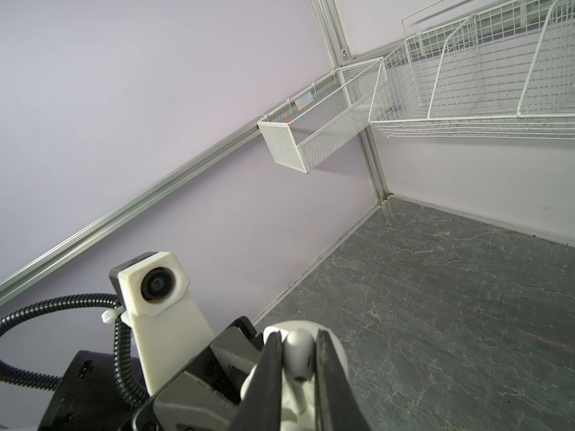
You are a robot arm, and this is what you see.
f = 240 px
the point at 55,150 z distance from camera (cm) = 41.8
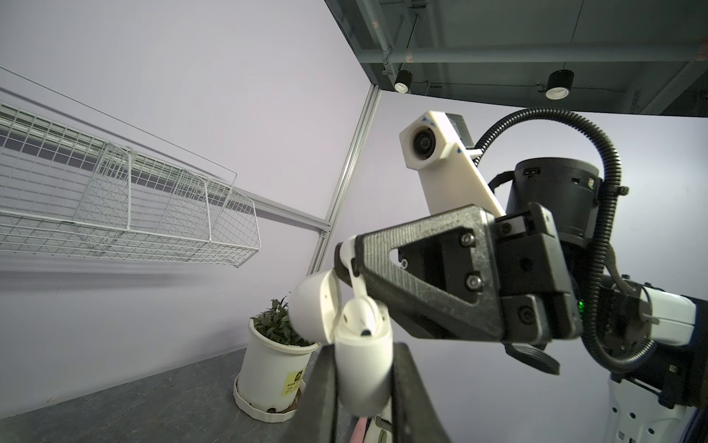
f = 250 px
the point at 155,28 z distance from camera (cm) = 38.8
